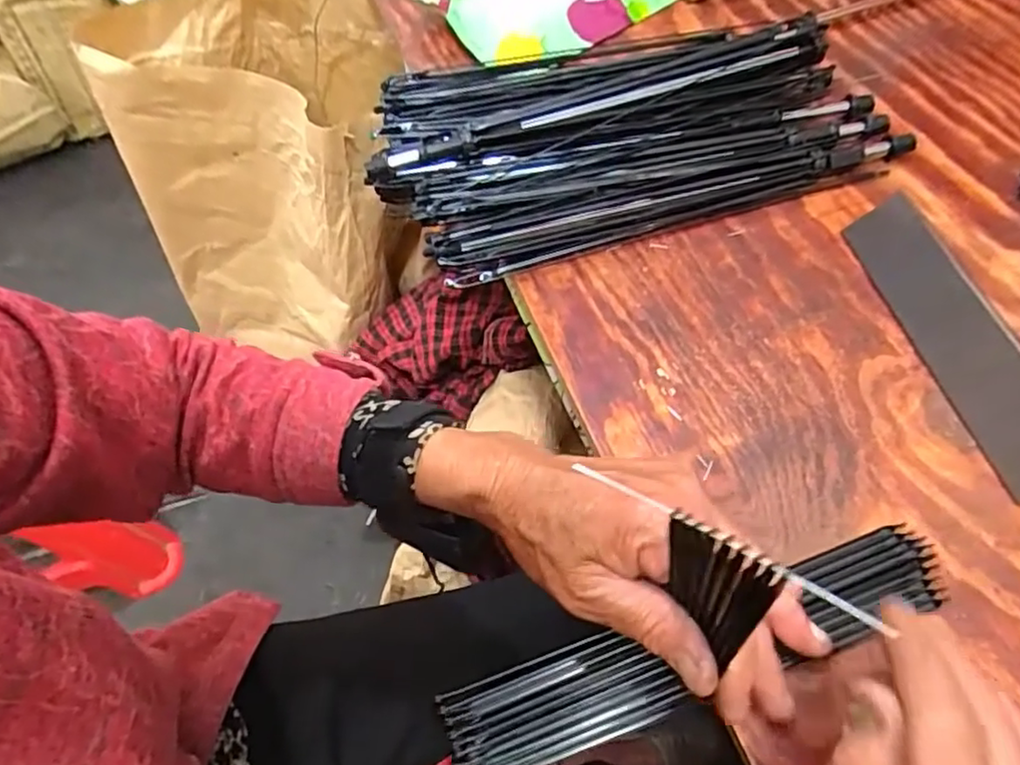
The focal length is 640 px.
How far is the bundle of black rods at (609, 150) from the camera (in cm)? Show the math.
Edge pixels: (378, 196), (872, 96)
Physical span ≈ 34.6 cm
Apparent span = sqrt((872 - 378)^2 + (196 - 96)^2) = 504 px
Distance = focal length * physical span / apparent span = 640 * 34.6 / 504 = 43.9 cm
